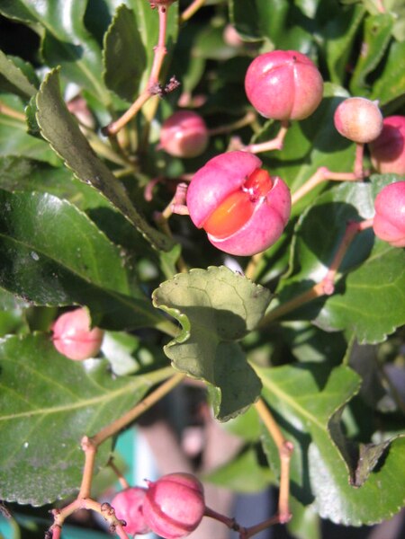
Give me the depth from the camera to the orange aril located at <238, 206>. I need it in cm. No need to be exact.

10 cm, roughly.

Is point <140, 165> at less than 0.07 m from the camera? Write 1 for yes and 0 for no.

0

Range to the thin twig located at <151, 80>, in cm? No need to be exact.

The depth is 11 cm.

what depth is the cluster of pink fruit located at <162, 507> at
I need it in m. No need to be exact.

It's about 0.11 m away.

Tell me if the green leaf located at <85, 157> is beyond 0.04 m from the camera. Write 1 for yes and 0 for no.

1

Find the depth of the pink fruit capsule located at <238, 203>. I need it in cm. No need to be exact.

Somewhere near 10 cm.

